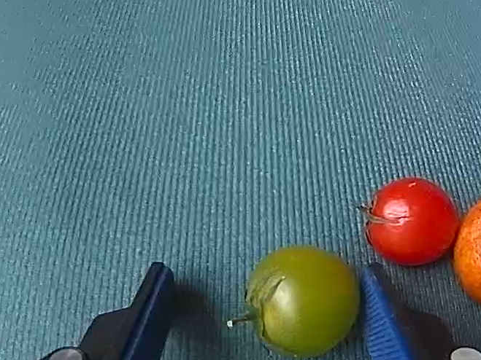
Taking the red tomato at <412, 221> as the fixed target, in which direction, right or left, must the green tomato at <305, 301> travel within the frame? Answer in JSON.

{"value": "right"}

Toward the green tomato at <305, 301> in the image: is the red tomato at <412, 221> moved up or down? Answer in JSON.

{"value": "down"}

Given a 40 millimeters finger opening, is the green tomato at <305, 301> too wide? Answer in JSON.

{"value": false}

